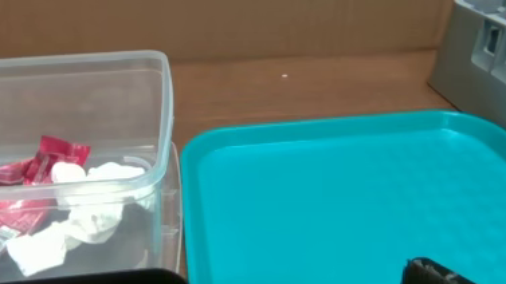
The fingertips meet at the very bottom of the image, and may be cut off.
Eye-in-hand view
Question: Tell me the sideways offset of the teal tray near (329,198) relative to the end effector.
[A] 11.1cm to the left
[B] 11.1cm to the right
Answer: B

Question: Would a 30cm advance of the TCP along its approach vector fall short of the teal tray near (329,198)?
[A] Yes
[B] No
Answer: B

